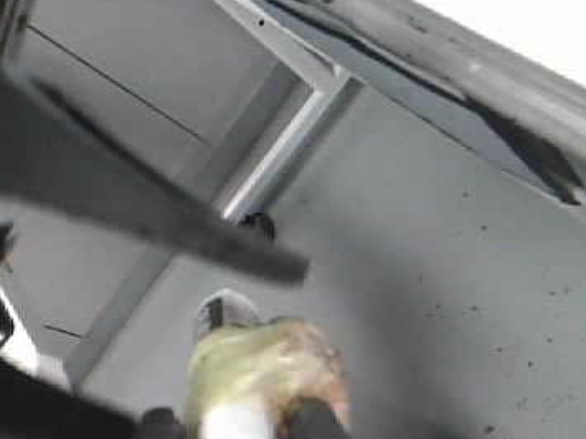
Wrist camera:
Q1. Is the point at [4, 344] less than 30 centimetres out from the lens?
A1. nope

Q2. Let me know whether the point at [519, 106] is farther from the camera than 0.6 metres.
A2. nope

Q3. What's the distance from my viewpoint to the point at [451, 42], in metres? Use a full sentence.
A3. From where the picture was taken, the point at [451, 42] is about 0.266 metres away.

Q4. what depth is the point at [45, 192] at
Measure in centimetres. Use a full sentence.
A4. In camera coordinates, the point at [45, 192] has a depth of 16.2 centimetres.

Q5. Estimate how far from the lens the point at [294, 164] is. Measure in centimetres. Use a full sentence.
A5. Seen from the camera, the point at [294, 164] lies at a depth of 137.7 centimetres.

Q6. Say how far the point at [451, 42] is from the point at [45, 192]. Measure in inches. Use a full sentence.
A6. The distance from the point at [451, 42] to the point at [45, 192] is 6.1 inches.

